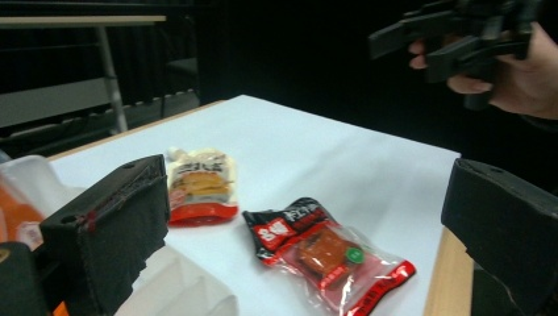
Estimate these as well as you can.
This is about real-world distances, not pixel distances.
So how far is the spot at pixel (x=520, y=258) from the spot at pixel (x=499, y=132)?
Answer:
roughly 41 inches
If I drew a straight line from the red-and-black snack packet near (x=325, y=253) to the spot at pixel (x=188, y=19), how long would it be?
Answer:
roughly 62 inches
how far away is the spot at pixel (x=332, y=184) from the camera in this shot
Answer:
roughly 16 inches
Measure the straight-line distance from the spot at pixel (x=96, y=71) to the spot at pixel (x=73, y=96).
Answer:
roughly 14 inches
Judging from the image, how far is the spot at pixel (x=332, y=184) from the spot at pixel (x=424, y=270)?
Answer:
roughly 6 inches
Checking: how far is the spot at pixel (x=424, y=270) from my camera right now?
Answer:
roughly 11 inches
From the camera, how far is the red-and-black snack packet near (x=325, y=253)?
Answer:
roughly 10 inches
